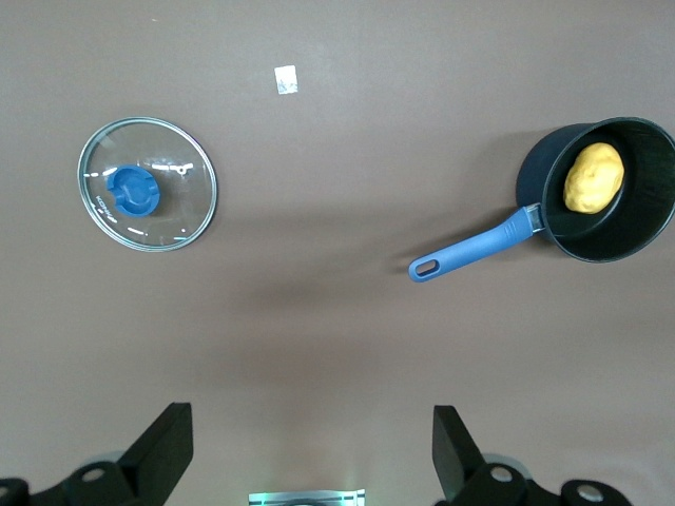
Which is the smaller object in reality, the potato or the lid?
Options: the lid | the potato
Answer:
the potato
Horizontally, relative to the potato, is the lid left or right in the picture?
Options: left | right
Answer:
left
